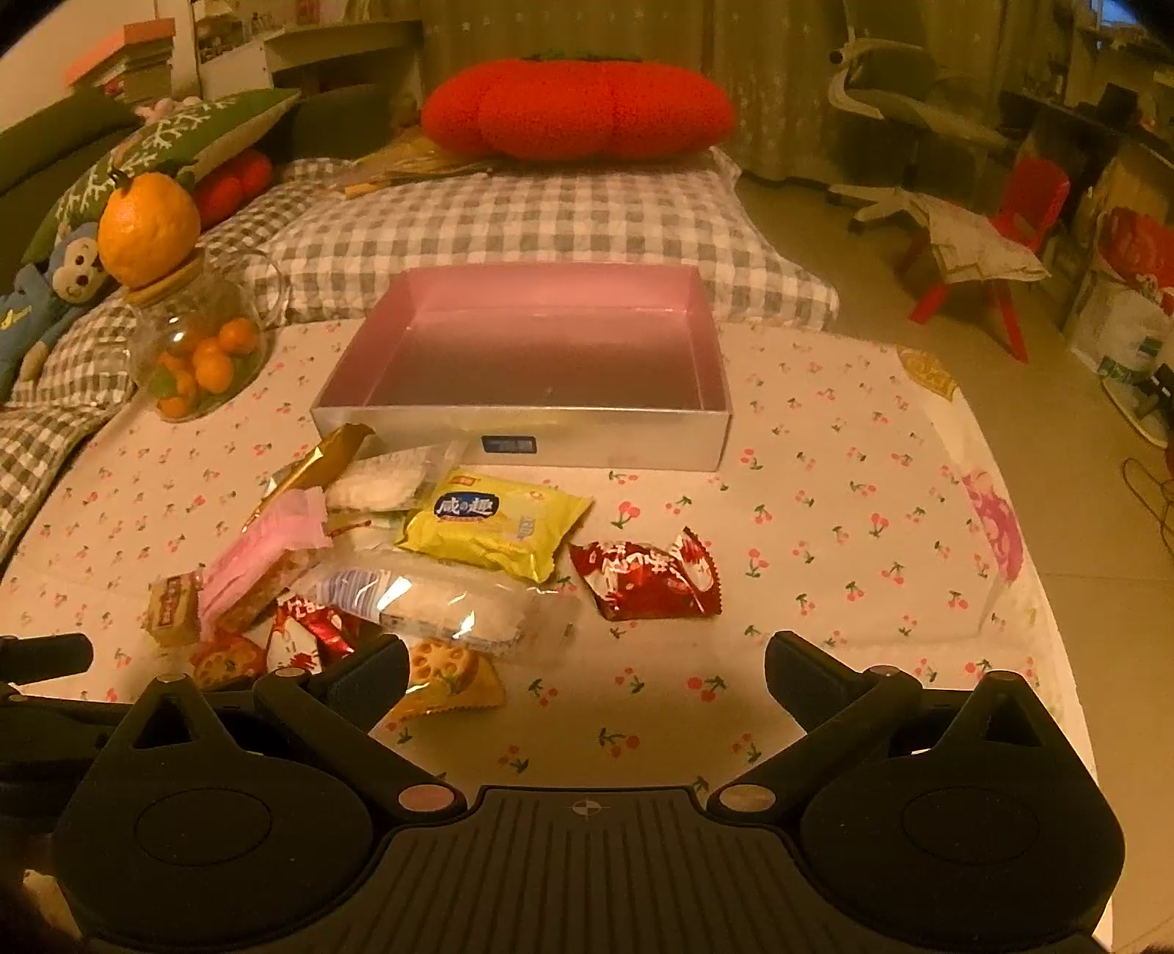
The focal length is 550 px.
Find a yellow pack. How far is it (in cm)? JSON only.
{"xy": [483, 521], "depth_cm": 26.9}
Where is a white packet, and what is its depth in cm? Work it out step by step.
Position in the image: (417, 597)
Edges: (427, 638), (444, 561)
Size in the image = sqrt((444 - 427)^2 + (638 - 561)^2) = 79 px
True size: about 3.5 cm
Distance = focal length * true size / size in the image = 550 * 3.5 / 79 = 24.4 cm
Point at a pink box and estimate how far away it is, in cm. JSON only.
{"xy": [556, 362], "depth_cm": 39.5}
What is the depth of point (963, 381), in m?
0.932
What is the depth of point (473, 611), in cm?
22.7
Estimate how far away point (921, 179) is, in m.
1.395
